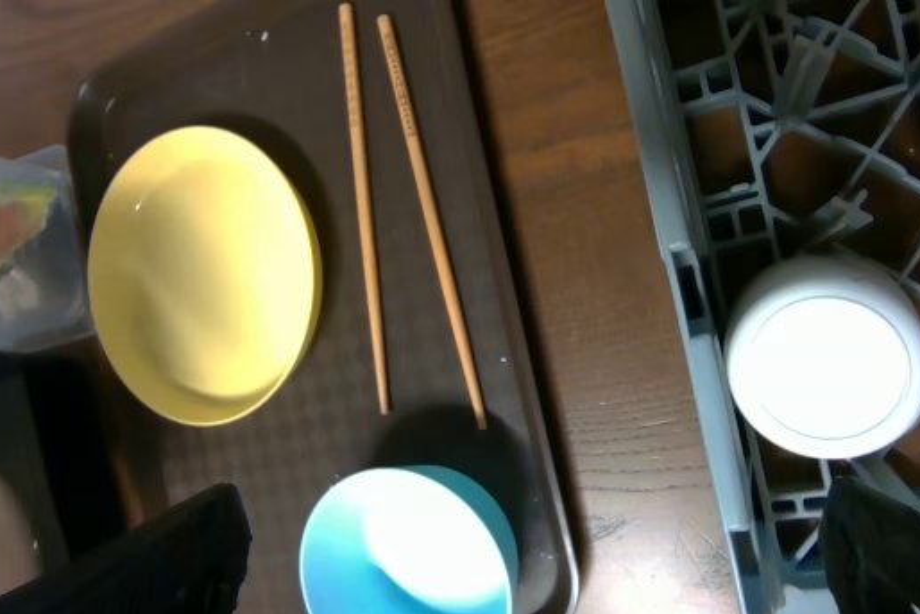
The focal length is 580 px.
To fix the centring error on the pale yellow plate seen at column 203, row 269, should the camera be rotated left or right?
left
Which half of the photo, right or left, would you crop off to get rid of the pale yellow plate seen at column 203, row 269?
left
